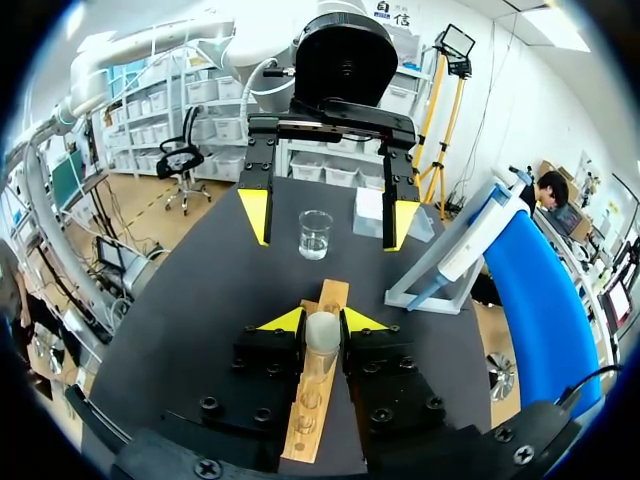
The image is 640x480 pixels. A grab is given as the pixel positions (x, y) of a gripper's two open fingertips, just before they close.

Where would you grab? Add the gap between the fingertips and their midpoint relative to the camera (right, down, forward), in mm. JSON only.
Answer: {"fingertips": [[293, 230], [335, 234]], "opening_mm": 84, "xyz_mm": [-19, -1, 420]}

